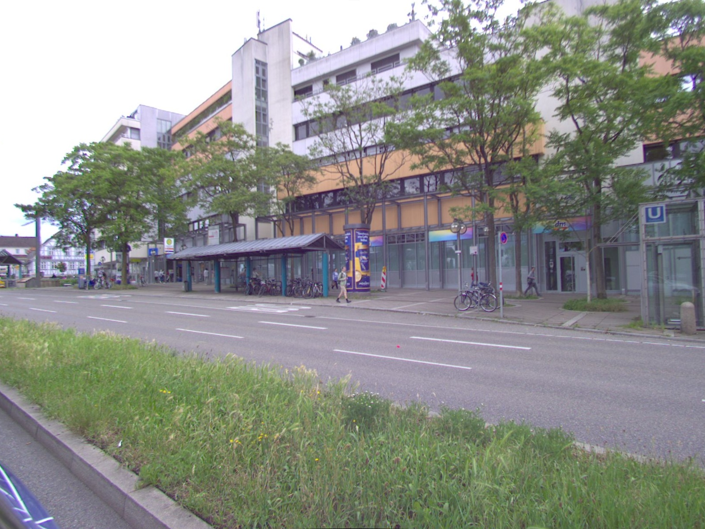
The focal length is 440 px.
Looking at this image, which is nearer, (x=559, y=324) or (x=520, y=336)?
(x=520, y=336)

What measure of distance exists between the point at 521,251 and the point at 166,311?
18.1m

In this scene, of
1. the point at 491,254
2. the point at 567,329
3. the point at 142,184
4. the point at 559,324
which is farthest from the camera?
the point at 142,184

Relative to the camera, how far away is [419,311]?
18.1m

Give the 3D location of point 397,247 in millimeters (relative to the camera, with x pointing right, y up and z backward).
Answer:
(3480, 1253, -33940)

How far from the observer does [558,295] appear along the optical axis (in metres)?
26.1

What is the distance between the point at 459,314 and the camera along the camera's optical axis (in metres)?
16.8

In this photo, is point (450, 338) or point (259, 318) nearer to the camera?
point (450, 338)

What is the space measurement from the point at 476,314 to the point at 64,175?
40657 mm

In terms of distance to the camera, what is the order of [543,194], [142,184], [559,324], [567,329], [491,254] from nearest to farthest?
[567,329] → [559,324] → [543,194] → [491,254] → [142,184]

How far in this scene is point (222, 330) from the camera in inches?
507

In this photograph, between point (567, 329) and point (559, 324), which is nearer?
point (567, 329)

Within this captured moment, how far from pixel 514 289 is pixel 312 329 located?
19.5m

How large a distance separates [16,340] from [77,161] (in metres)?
38.4

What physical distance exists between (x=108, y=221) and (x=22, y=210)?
6940 mm

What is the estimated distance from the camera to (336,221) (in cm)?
3724

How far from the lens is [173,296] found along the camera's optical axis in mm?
30565

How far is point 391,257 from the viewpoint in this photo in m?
34.2

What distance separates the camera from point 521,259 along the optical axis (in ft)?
77.8

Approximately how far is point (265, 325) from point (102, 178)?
94.4 feet

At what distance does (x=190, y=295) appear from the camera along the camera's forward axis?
31716mm

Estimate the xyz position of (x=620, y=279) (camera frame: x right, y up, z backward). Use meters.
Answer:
(15.46, -0.82, -25.15)

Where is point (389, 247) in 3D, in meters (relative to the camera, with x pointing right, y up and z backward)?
(2.89, 1.26, -34.26)
